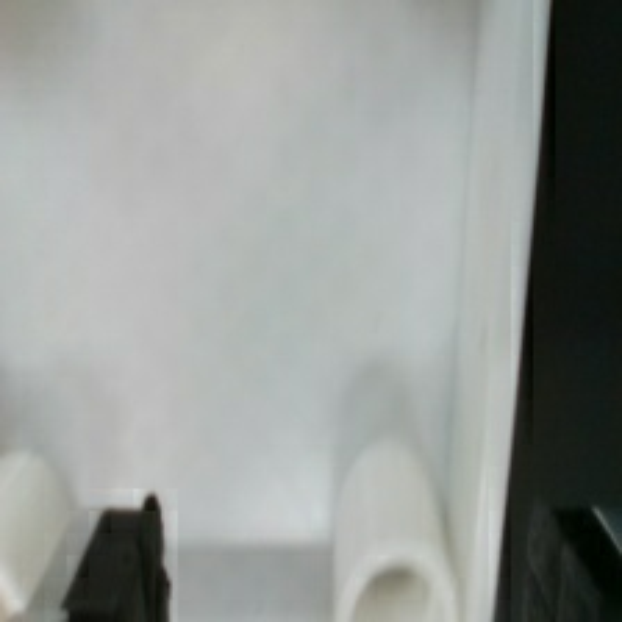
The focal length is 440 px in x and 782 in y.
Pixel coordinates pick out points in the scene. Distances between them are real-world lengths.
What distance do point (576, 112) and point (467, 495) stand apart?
0.071 meters

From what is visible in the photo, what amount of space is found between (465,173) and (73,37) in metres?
0.110

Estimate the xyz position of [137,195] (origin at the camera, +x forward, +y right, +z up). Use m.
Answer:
(0.127, -0.051, 0.018)

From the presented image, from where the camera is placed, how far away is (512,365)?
13.4 centimetres

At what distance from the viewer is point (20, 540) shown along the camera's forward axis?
0.119m

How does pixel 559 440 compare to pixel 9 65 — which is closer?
pixel 9 65

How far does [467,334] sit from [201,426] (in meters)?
0.086

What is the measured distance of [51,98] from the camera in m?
0.122

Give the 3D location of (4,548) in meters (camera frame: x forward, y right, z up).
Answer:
(0.115, -0.082, -0.036)

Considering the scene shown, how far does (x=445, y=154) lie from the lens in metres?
0.126

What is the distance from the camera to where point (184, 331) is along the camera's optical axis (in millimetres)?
135

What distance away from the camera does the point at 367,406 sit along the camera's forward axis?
0.140 meters

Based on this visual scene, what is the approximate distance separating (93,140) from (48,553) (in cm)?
6.7

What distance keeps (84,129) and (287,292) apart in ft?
0.204

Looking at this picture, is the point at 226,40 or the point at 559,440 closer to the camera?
the point at 226,40

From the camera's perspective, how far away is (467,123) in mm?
125

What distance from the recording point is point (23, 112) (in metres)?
0.122

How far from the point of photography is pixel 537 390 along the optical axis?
14.0 centimetres

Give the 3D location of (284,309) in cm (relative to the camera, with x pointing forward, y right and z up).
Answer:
(13.4, -0.9, -0.1)

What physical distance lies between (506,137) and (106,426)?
13.2 cm
